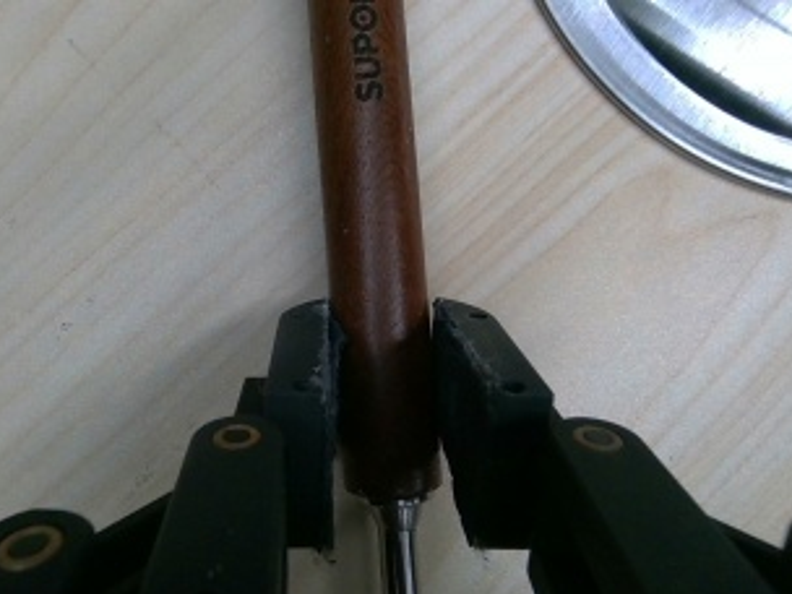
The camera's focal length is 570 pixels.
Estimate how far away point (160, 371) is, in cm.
11.4
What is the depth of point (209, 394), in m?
0.114
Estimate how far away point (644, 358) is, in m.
0.114
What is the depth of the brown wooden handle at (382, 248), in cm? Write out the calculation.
Physical size ≈ 1.4 cm
Edge pixels: (329, 252), (420, 246)
Size in the image = √((420 - 329)² + (252 - 246)²) = 91 px
Depth = focal length × physical size / size in the image = 570 × 1.4 / 91 = 8.8 cm
